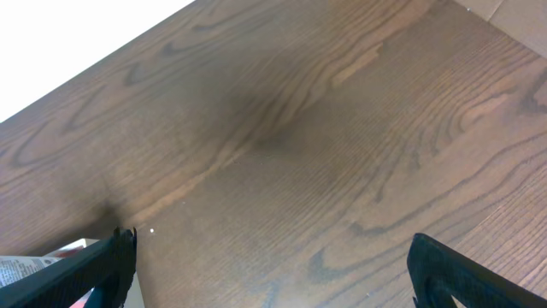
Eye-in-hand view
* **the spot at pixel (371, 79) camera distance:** 45.5cm.
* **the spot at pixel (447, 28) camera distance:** 47.1cm.
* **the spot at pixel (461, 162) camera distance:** 38.8cm.
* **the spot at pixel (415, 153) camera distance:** 40.1cm.
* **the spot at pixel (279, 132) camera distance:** 44.1cm.
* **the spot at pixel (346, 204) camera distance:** 38.8cm.
